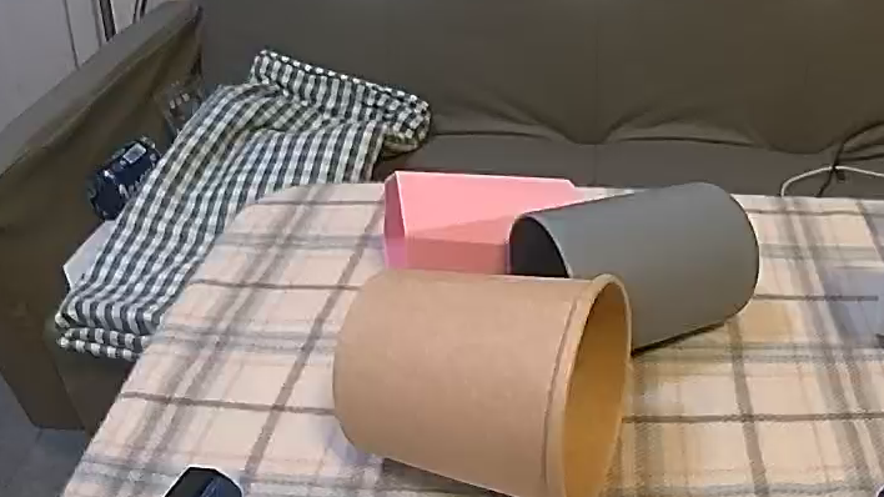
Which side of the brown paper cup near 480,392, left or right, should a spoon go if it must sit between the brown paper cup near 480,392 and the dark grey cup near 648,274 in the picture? right
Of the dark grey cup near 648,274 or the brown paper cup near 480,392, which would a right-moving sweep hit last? the dark grey cup
